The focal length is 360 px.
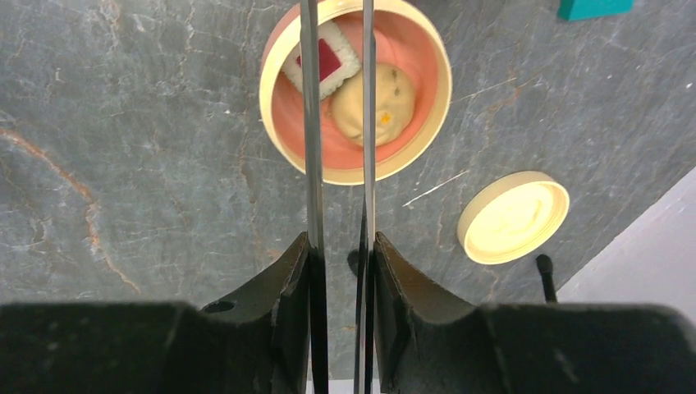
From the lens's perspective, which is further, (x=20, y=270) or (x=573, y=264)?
(x=573, y=264)

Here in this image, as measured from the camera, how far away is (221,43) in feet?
0.72

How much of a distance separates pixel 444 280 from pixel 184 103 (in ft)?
1.15

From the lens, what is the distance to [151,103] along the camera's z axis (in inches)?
9.12

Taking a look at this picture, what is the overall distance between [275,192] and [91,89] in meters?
0.14

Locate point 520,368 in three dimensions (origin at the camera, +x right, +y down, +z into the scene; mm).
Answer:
(15, 15, 31)

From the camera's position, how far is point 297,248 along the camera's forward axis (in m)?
0.12

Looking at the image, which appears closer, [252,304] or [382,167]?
[252,304]

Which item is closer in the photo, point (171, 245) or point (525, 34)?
point (525, 34)

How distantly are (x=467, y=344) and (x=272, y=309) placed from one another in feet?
0.14

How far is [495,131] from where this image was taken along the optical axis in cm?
31.0

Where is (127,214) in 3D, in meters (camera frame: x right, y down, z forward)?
(-0.174, 0.013, 0.280)

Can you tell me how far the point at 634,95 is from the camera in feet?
1.05

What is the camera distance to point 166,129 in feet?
0.80

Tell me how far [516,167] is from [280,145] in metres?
0.24

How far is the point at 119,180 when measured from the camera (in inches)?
10.25

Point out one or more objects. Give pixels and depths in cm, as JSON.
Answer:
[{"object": "round pink container", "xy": [354, 176], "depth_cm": 24.5}, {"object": "rice ball", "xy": [395, 100], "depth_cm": 22.9}]

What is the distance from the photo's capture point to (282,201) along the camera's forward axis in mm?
307
